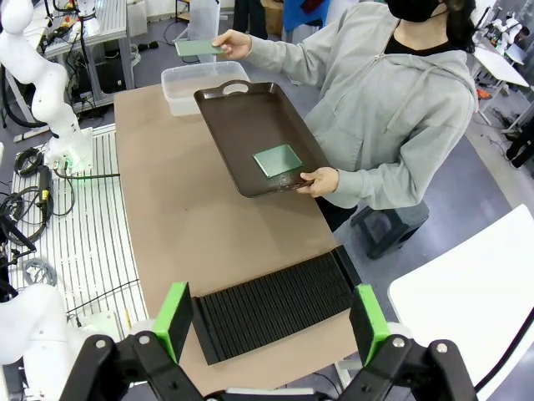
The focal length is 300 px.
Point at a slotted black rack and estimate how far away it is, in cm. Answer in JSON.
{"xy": [238, 319], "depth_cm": 73.6}
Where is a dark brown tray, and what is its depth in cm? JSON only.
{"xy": [256, 120], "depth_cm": 86.1}
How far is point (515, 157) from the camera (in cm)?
276.4
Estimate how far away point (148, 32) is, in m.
2.79
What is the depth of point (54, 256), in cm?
85.6
